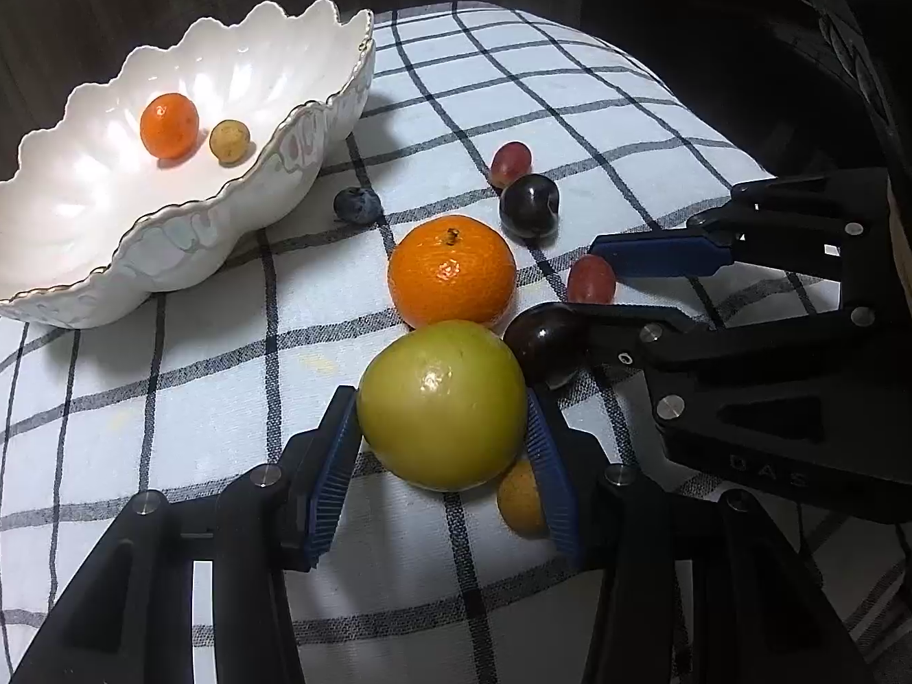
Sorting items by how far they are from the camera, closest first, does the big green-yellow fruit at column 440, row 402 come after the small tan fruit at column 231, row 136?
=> No.
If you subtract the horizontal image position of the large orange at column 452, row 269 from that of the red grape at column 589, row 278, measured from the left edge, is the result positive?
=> Yes.
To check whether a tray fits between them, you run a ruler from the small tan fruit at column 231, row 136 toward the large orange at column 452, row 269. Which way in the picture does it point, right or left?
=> Right.
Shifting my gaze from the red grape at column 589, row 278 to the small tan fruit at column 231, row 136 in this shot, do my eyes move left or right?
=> Left.
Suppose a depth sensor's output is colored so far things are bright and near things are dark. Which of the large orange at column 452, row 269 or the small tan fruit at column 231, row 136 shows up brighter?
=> The small tan fruit.
